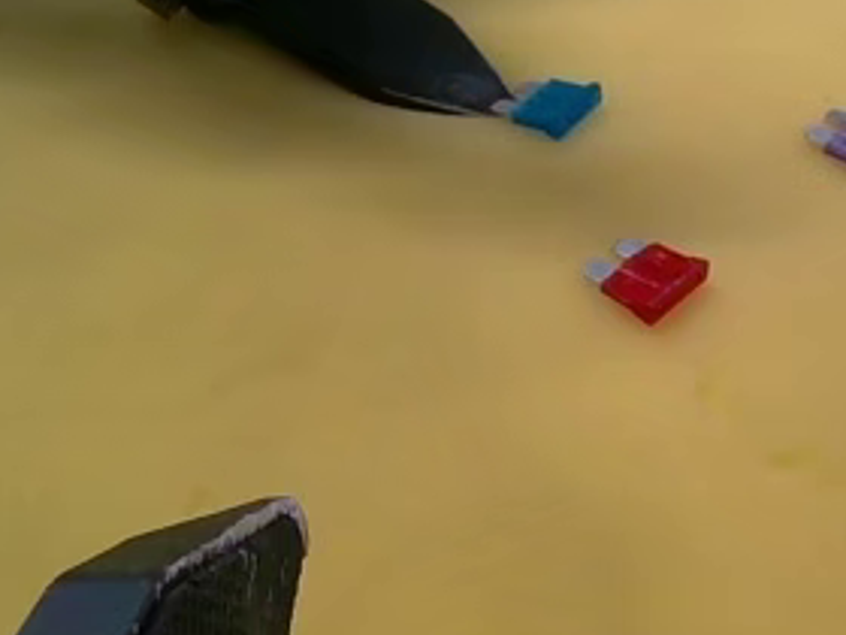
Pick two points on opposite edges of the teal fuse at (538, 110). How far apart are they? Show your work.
Real size ≈ 2.1 cm
Edge pixels: (497, 110), (596, 110)
Size in pixels = 596 − 497 = 99 px
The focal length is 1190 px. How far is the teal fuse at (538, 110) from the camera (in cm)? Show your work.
Depth = focal length × real size ÷ size in pixels = 1190 × 2.1 ÷ 99 = 25.2 cm
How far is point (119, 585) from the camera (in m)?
0.08
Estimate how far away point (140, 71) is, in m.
0.24
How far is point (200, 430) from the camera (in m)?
0.18
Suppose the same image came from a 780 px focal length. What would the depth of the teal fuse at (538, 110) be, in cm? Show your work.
Depth = focal length × real size ÷ size in pixels = 780 × 2.1 ÷ 99 = 16.5 cm
